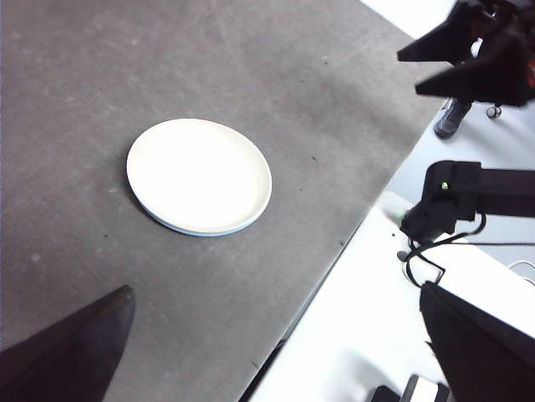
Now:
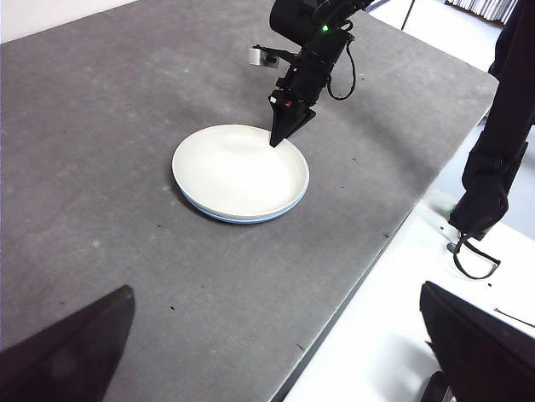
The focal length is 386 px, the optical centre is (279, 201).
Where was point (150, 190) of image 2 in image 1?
[95, 193]
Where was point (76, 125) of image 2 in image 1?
[4, 109]
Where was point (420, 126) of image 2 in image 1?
[379, 121]
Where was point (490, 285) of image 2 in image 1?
hidden
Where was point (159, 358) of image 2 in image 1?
[110, 386]
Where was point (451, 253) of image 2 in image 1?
[402, 262]
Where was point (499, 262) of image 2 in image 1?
[444, 270]
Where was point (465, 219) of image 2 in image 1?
[416, 227]
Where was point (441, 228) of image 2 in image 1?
[393, 235]
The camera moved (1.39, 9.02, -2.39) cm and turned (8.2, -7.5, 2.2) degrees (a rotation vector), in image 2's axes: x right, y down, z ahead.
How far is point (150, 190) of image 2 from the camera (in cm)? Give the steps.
Same point in image 1: (95, 193)
Lens distortion: small
Without the rotation = (95, 193) rotated by (-8.2, 7.5, -2.2) degrees = (153, 253)
Disparity in y = 253 - 190 = 63 px
Pixels from centre = 253 - 201 = 52 px
Depth = (focal length * move down - pixels from centre * move ahead) / disparity = (386 * 9.02 - 52 * (-2.39)) / 63 = (3481.72 - (-124.28)) / 63 = 3606 / 63 = 57.2 cm
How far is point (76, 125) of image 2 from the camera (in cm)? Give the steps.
Same point in image 1: (4, 109)
Lens distortion: small
Without the rotation = (4, 109) rotated by (-8.2, 7.5, -2.2) degrees = (77, 179)
Disparity in y = 179 - 125 = 54 px
Pixels from centre = 179 - 201 = -22 px
Depth = (focal length * move down - pixels from centre * move ahead) / disparity = (386 * 9.02 - (-22) * (-2.39)) / 54 = (3481.72 - 52.58) / 54 = 3429.14 / 54 = 63.5 cm
